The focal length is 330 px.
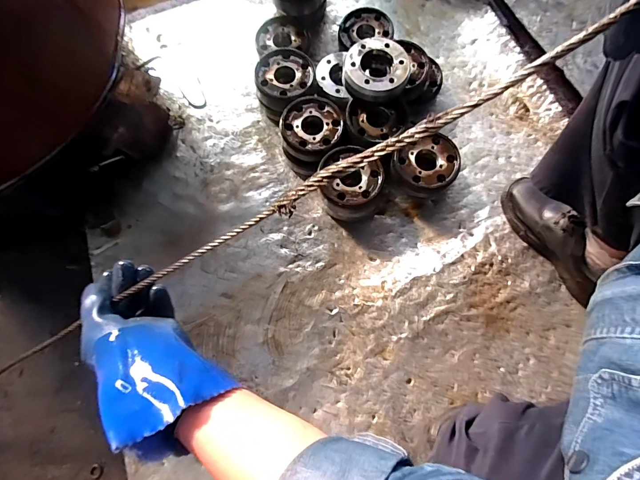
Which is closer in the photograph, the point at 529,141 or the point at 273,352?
the point at 273,352

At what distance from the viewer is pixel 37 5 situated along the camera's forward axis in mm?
426

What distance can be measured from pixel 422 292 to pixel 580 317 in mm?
276

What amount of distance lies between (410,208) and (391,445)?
49.0cm

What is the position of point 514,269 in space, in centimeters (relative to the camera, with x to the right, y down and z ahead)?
(35.9, 5.4, 61.8)

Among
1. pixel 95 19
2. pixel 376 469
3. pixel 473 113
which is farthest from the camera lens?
pixel 473 113

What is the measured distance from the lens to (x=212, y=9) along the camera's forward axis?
30.29 inches

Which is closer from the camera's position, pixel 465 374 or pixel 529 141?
pixel 465 374

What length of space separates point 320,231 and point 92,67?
45.2 cm

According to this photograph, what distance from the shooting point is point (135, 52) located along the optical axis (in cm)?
74.5

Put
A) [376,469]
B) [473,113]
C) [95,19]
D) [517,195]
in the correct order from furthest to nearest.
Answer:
1. [473,113]
2. [517,195]
3. [95,19]
4. [376,469]

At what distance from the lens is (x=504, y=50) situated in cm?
69.1

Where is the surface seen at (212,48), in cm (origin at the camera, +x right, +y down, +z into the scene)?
(-24.0, -42.8, 75.0)

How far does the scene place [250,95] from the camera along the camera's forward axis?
723mm

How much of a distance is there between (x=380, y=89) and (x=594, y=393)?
0.54 metres

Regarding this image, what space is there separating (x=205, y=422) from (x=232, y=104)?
63.3 cm

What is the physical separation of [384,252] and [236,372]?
1.138 ft

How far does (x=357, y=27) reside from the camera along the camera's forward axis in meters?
0.72

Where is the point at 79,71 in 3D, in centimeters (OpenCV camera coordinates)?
(-36.4, -25.5, 50.7)

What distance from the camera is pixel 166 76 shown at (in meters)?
0.72

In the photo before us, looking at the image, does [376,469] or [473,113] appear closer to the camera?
[376,469]

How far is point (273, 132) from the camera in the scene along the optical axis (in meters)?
0.71

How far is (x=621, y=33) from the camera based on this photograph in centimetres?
21.6
